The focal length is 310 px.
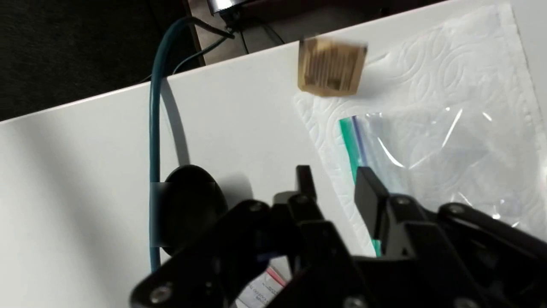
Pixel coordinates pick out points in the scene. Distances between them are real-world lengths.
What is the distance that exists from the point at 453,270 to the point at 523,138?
25.9cm

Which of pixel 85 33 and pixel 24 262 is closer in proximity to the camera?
pixel 24 262

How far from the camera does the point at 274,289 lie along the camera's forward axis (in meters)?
0.306

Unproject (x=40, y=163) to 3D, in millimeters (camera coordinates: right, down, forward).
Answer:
(-219, 8, 293)

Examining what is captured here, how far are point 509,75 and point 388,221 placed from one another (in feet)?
0.742

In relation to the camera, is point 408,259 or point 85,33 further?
point 85,33

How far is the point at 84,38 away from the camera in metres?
1.011

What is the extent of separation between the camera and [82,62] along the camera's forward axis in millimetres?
1026

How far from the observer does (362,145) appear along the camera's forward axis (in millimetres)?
275

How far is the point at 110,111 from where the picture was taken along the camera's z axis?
0.281 m

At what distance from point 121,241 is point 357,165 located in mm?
236

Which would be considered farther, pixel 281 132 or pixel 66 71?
pixel 66 71

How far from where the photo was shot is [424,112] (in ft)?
0.889

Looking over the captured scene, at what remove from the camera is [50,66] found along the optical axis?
102.9 cm

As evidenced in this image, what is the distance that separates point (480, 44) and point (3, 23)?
1319 millimetres

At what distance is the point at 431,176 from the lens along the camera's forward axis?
0.281 meters

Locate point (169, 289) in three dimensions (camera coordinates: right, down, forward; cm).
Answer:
(-2.7, 3.5, 8.1)
